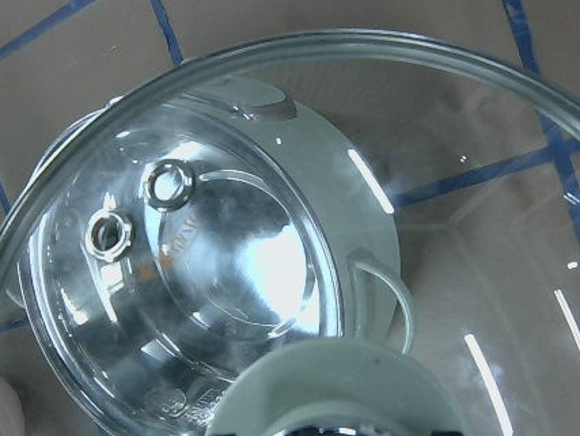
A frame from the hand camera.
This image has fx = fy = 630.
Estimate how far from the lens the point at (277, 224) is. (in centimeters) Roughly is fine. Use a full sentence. The distance between the lens and the point at (277, 224) is 44cm.
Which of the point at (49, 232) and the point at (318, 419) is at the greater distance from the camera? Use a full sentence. In this photo, of the point at (49, 232) and the point at (318, 419), the more distant one is the point at (49, 232).
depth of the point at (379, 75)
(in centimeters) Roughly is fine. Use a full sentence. Along the camera's viewing axis, the point at (379, 75) is 44cm out.
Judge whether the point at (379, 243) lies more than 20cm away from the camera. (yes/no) yes
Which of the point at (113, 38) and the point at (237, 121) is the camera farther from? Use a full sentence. Comparing the point at (237, 121) and the point at (113, 38), the more distant object is the point at (113, 38).
